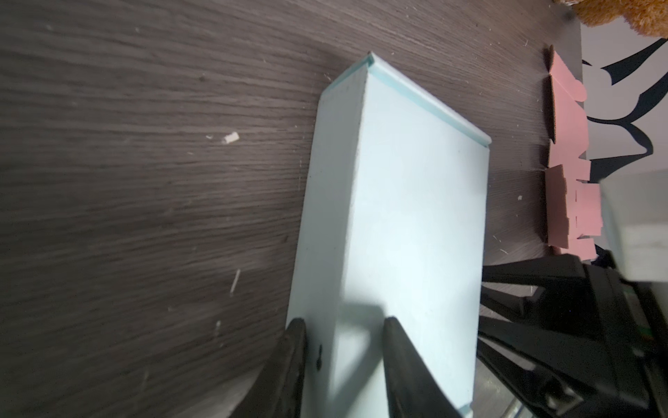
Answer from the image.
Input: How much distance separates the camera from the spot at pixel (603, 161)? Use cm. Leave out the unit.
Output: 52.1
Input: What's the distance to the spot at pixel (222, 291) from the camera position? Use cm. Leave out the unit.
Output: 9.8
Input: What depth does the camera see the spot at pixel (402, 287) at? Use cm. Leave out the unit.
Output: 10.2
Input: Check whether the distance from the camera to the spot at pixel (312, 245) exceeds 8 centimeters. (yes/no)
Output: yes
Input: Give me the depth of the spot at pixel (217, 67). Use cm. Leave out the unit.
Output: 9.8
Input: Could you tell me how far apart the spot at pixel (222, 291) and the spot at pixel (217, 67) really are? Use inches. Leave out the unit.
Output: 3.4
